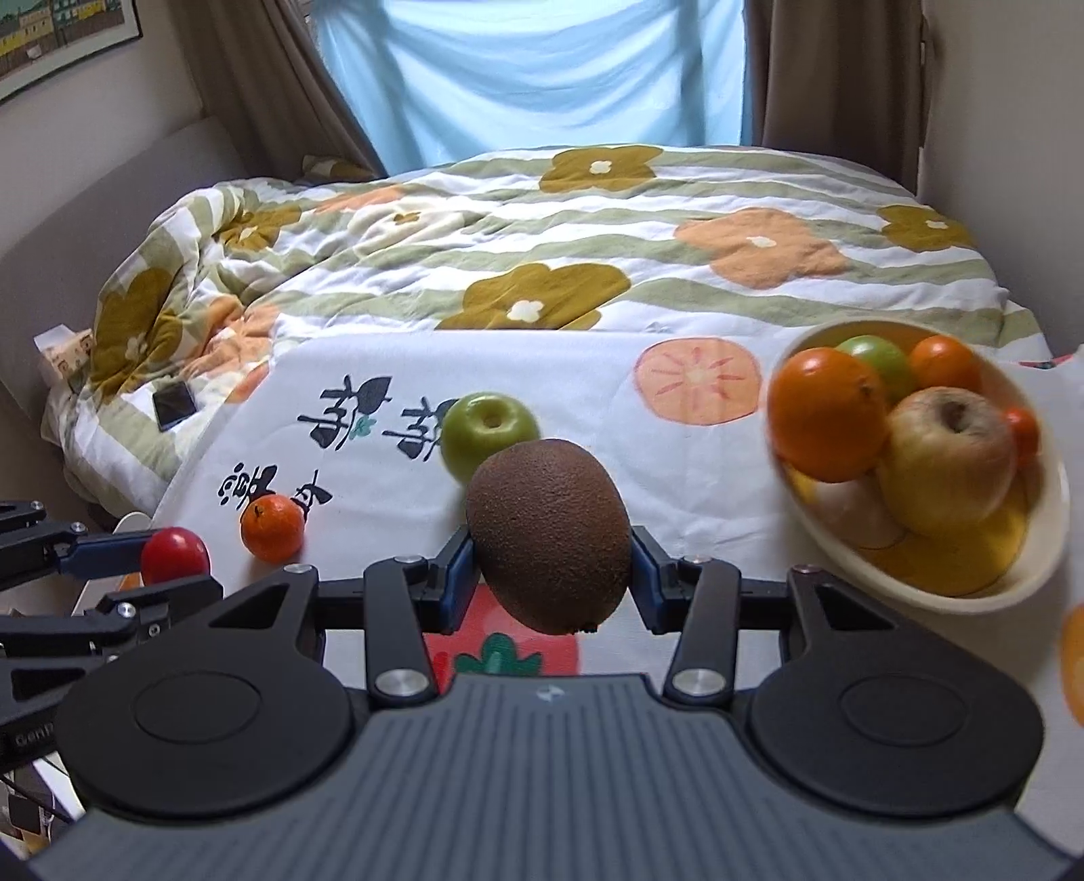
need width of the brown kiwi Approximately 1.6 inches.
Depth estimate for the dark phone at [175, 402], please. Its depth is about 28.2 inches.
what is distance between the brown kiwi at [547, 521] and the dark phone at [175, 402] Estimated: 35.1 inches.
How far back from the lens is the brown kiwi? 4.7 inches, roughly.
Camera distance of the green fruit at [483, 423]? The green fruit at [483, 423] sits about 9.6 inches away.
